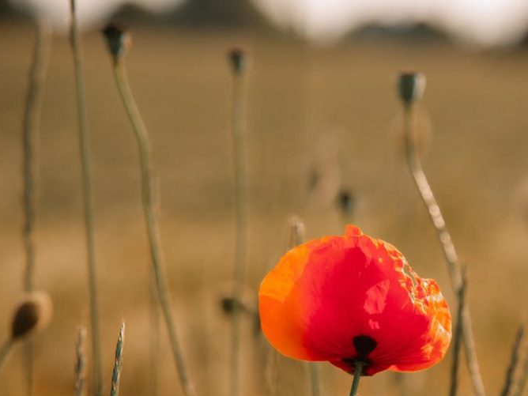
Measured in 3D, the distance from the red poppy flower near column 354, row 306 to the slender grass stem near column 29, row 218 is 17.3 cm.
Of the slender grass stem near column 29, row 218 and the red poppy flower near column 354, row 306, the more distant from the viewpoint is the slender grass stem.
Measured end to end, the red poppy flower near column 354, row 306 is approximately 6.5 cm.
